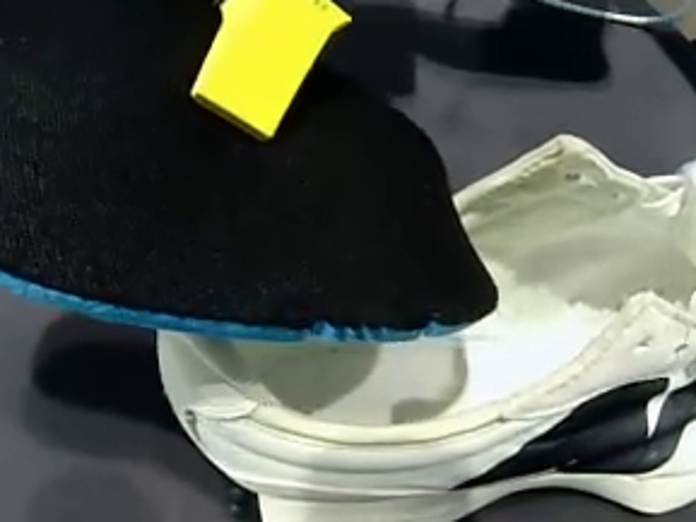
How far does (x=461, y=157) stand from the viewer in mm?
302

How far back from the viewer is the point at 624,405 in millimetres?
128

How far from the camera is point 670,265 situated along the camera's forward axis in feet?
0.537

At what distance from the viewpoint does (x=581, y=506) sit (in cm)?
17.1

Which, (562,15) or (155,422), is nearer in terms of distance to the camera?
(155,422)

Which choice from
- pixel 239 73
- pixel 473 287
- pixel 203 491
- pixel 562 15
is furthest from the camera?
pixel 562 15

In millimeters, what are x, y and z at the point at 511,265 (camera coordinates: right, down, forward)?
(57, 0, 173)

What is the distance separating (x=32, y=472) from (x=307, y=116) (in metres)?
0.211

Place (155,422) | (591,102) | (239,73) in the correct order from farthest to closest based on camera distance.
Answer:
1. (591,102)
2. (155,422)
3. (239,73)

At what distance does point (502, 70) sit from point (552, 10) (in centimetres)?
17.0

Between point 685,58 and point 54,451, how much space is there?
59.8 centimetres

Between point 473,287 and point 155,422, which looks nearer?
point 473,287

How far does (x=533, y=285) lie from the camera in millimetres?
184

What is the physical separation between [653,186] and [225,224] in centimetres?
12.2

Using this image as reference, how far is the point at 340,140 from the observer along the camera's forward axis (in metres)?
0.121

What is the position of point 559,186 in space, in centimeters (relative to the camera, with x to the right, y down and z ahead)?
(5.8, -2.3, 13.4)

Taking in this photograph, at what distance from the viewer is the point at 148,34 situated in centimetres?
9.5

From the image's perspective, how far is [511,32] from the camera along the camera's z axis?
416 mm

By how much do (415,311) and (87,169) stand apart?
73mm

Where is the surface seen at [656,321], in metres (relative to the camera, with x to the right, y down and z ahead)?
(0.067, 0.010, 0.097)

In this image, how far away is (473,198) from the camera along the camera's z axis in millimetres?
145

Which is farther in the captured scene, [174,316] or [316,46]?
[316,46]

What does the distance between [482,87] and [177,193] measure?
31.8 centimetres
